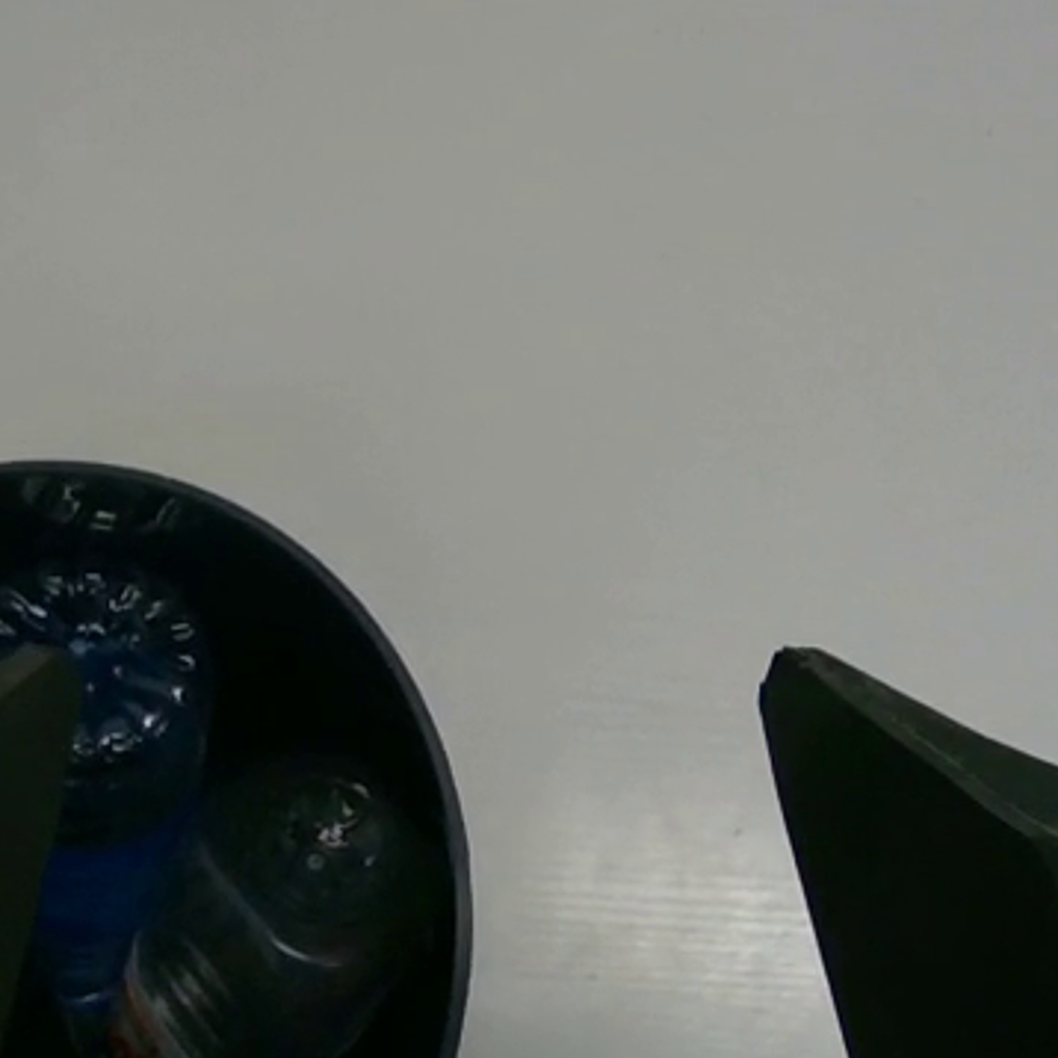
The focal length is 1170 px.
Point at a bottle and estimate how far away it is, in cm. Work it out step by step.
Pixel: (294, 896)
Edge pixels: (148, 923), (360, 1034)
Span in pixels = √((360 − 148)² + (1034 − 923)²) = 239 px
True span ≈ 6.3 cm
Depth = focal length × true span ÷ span in pixels = 1170 × 6.3 ÷ 239 = 30.8 cm
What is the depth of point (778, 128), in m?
0.571
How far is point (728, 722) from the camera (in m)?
0.462
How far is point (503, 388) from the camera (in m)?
0.526
